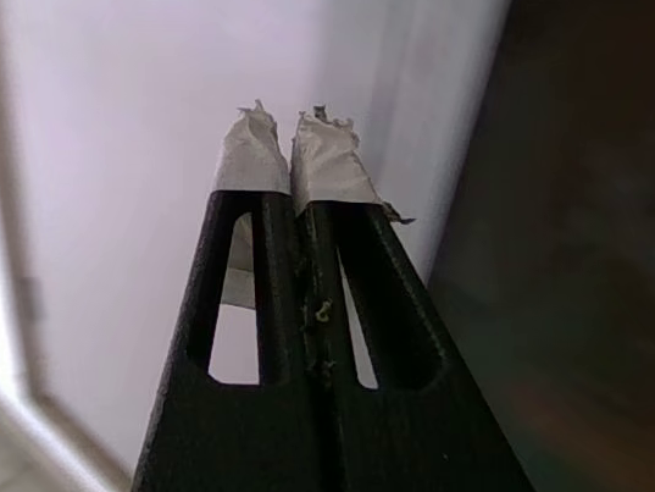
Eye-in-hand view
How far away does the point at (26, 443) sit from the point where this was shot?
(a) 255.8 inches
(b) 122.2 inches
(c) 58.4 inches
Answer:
(c)
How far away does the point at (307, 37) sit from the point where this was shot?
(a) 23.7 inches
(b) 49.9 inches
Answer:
(a)
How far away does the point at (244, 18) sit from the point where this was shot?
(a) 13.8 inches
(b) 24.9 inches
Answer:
(b)
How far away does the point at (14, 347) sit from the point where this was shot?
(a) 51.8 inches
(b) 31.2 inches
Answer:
(a)
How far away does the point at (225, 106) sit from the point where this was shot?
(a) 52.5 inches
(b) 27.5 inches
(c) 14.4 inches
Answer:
(b)
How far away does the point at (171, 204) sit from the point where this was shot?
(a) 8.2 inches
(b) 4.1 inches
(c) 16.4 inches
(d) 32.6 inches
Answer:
(d)
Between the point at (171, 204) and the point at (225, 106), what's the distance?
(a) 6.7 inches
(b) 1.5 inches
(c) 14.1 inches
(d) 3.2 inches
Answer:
(a)
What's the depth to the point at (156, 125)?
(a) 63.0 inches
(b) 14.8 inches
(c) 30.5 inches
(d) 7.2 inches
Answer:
(c)
